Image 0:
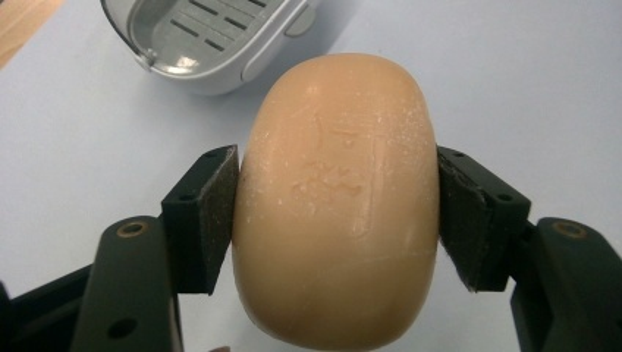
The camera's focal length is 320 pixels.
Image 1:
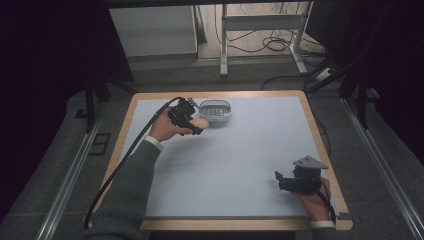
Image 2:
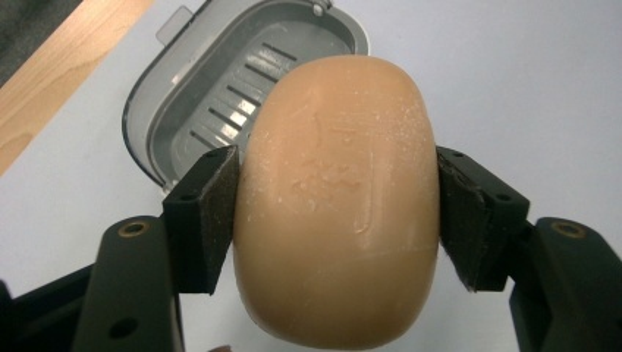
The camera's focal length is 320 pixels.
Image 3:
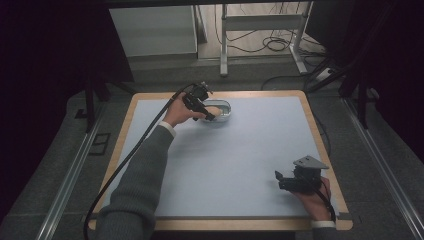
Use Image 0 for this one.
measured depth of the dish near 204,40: 0.173 m.
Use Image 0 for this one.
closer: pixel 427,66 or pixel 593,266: Pixel 593,266.
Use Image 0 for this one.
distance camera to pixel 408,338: 0.175 m.
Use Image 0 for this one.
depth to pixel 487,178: 0.083 m.
